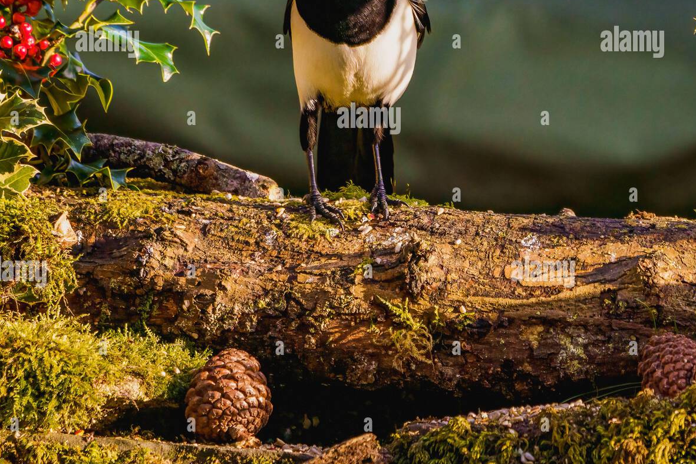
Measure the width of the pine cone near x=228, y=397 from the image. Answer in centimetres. 5.4cm
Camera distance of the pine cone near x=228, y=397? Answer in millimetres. 669mm
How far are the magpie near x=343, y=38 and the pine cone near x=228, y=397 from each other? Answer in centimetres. 30.1cm
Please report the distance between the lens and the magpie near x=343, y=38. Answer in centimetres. 85.9cm
